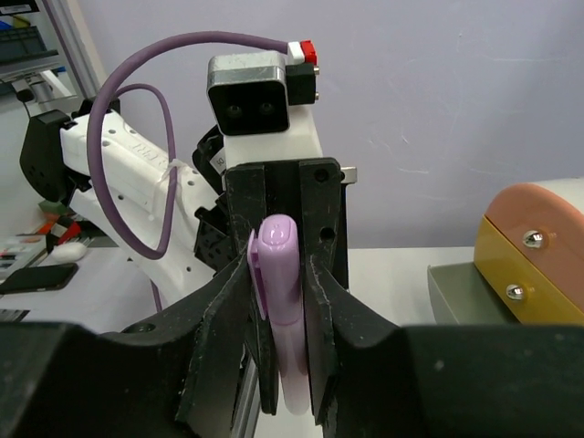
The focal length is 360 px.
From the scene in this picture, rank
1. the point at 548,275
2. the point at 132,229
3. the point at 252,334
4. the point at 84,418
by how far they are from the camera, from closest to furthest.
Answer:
the point at 84,418 → the point at 252,334 → the point at 548,275 → the point at 132,229

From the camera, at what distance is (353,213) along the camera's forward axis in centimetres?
73.7

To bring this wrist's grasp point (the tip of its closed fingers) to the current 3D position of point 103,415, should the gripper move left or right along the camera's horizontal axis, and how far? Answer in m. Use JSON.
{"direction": "left", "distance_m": 0.017}

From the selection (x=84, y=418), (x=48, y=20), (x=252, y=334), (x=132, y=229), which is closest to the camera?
(x=84, y=418)

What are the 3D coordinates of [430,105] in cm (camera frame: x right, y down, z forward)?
(23.3, -20.1, 60.0)

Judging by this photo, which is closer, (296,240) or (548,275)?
(296,240)

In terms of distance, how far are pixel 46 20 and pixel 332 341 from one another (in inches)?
30.18

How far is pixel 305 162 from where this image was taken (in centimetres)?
19.5

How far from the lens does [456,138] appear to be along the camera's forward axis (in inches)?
24.54

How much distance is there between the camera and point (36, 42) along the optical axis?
2.633m

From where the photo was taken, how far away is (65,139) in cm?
35.7

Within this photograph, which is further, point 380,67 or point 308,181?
point 380,67

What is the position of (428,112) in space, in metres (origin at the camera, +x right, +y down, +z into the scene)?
(0.233, -0.191, 0.607)

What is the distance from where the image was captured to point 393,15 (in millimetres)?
538

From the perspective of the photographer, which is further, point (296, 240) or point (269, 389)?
point (269, 389)

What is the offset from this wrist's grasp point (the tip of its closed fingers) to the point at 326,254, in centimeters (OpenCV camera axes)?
(2.4, -0.1, 3.3)

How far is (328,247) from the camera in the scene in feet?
0.601

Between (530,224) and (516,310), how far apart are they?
0.109 m

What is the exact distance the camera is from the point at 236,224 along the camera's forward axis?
0.190m

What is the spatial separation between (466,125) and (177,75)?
1.671ft

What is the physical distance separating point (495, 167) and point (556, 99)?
0.136m

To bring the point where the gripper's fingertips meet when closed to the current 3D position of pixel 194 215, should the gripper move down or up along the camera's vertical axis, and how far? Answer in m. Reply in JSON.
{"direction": "up", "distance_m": 0.025}

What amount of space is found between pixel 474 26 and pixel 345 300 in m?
0.598

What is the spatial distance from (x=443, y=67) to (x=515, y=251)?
0.324 metres

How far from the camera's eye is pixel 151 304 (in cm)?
66.7

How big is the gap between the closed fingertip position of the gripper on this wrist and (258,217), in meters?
0.047

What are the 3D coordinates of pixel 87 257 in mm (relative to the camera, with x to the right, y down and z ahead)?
(-484, 79, 836)
